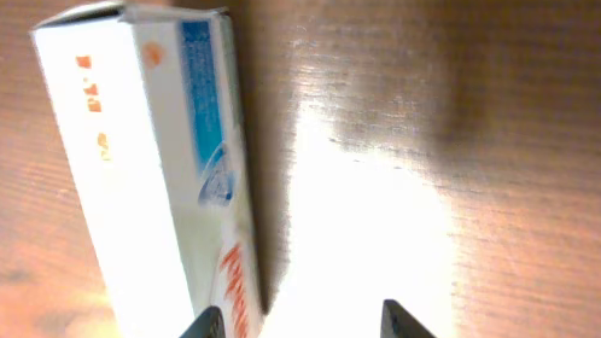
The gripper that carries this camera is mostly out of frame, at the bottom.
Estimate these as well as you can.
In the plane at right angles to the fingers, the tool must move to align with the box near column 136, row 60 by 3.1 cm left and 6.3 cm up.
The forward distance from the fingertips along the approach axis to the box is 0.9 cm.
